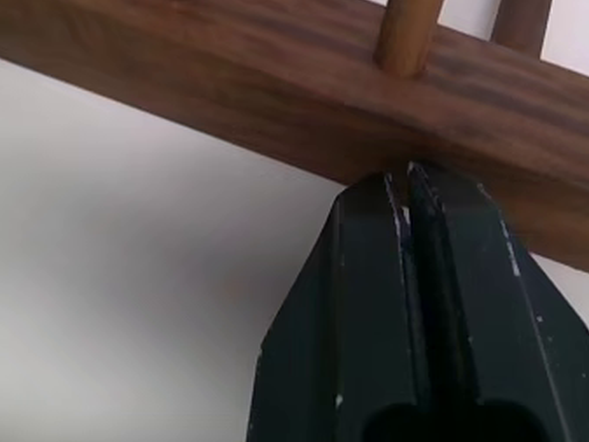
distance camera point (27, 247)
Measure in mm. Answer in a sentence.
The camera is separated from point (27, 247) by 109mm.
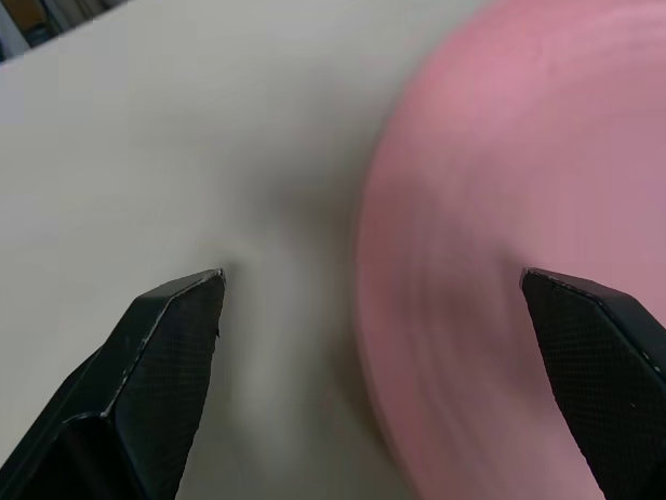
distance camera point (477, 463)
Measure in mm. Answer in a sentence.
The camera is separated from point (477, 463) by 94mm.
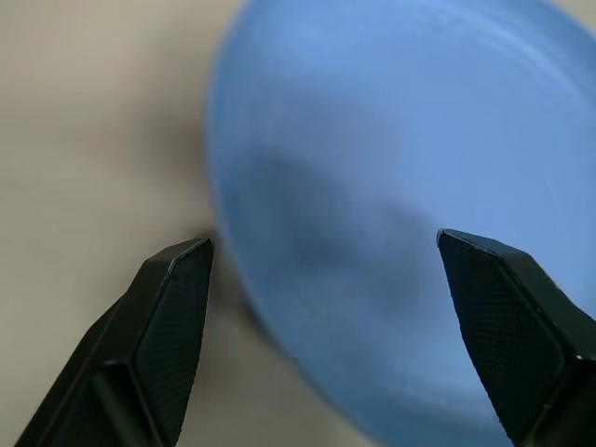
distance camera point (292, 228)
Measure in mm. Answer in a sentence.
The camera is separated from point (292, 228) by 112mm.
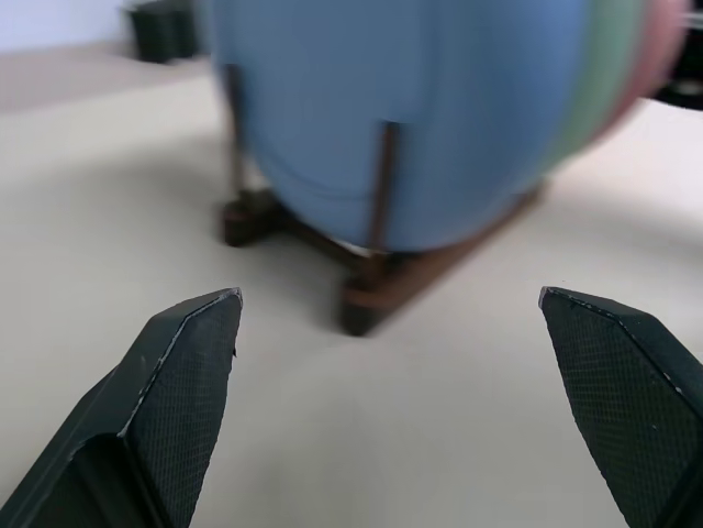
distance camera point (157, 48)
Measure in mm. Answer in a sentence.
The camera is separated from point (157, 48) by 520mm.
